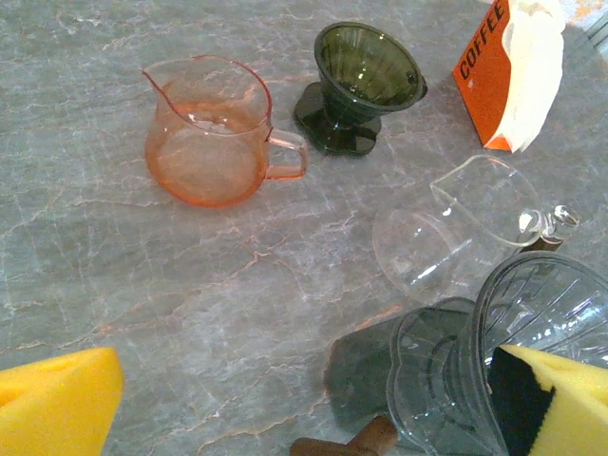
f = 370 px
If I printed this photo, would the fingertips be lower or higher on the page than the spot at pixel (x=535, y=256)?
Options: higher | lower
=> lower
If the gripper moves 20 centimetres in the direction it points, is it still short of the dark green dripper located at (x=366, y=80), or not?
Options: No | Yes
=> Yes
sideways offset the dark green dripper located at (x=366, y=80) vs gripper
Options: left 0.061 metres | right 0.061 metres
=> right 0.061 metres
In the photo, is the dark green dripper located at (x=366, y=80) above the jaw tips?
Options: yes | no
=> yes
